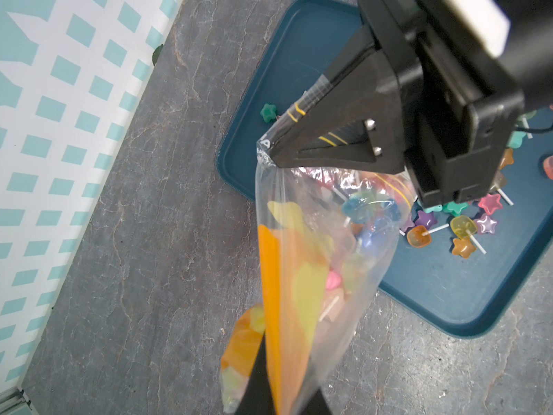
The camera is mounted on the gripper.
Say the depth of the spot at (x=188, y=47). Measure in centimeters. 39.5 cm.
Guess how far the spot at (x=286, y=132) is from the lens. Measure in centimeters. 13.7 cm.
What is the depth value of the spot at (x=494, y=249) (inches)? 9.4 in.
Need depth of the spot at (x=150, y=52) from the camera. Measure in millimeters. 445 mm.
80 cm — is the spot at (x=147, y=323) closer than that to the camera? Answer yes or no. Yes.
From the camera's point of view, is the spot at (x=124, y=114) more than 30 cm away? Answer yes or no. Yes.
